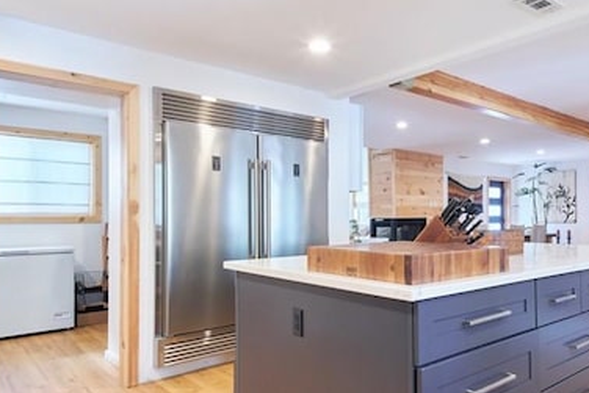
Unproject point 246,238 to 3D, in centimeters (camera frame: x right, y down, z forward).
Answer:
(-34, 32, 362)

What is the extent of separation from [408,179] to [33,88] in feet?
17.9

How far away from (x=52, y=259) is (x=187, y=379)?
2.21m

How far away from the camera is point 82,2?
8.67 feet

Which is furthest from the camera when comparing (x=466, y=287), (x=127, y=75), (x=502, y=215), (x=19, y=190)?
(x=502, y=215)

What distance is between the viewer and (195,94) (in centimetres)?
350

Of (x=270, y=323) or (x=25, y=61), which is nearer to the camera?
(x=270, y=323)

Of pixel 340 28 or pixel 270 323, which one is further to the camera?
pixel 340 28

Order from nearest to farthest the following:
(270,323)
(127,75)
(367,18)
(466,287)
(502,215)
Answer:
(466,287) < (270,323) < (367,18) < (127,75) < (502,215)

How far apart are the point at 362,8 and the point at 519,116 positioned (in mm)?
2661

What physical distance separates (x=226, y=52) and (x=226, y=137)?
599 millimetres

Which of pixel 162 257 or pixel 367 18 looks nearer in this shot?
pixel 367 18

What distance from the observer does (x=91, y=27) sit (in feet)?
9.76

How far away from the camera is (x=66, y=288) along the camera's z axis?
15.9 feet

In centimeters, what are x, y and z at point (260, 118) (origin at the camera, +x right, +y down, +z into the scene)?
(-24, -60, 376)

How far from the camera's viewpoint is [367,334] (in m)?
1.55

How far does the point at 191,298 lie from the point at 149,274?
1.07 ft

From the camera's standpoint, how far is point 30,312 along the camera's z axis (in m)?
4.66

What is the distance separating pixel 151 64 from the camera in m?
3.37

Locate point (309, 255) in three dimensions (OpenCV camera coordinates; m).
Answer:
(0.07, 0.24, 1.92)

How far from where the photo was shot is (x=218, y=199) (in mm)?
3517

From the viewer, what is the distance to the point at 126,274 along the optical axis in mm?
3260

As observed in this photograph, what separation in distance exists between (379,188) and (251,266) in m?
5.78
